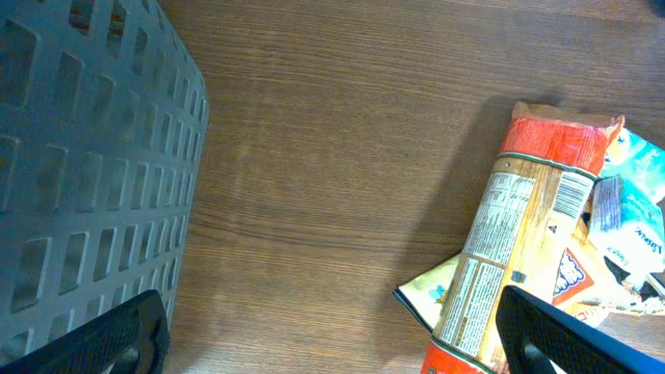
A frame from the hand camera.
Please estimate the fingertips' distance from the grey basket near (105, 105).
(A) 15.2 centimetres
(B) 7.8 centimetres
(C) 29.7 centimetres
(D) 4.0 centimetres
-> (A) 15.2 centimetres
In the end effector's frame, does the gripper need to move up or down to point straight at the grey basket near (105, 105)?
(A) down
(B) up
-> (B) up
